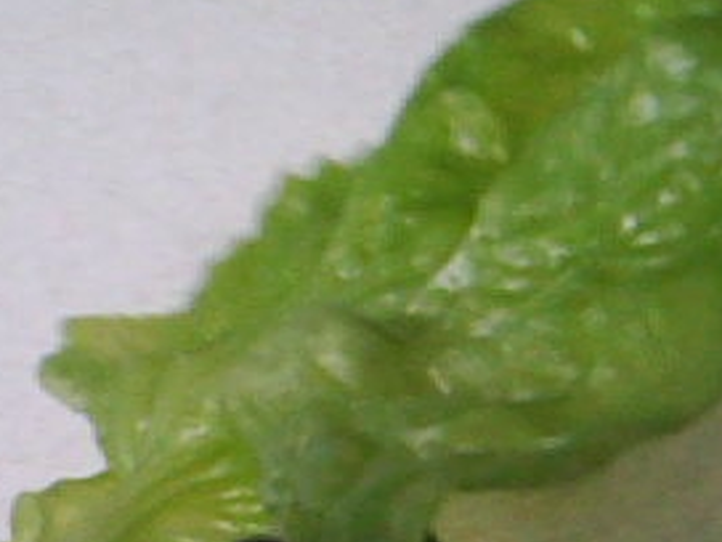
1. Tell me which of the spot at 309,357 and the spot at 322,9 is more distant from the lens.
the spot at 322,9
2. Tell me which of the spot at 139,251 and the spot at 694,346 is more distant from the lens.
the spot at 139,251
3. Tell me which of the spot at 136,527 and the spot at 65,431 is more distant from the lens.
the spot at 65,431
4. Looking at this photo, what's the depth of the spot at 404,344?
0.135 m
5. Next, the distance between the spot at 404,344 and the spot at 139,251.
0.105 m
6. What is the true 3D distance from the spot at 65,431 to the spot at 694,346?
0.128 m
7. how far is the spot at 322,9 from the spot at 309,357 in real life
0.113 m
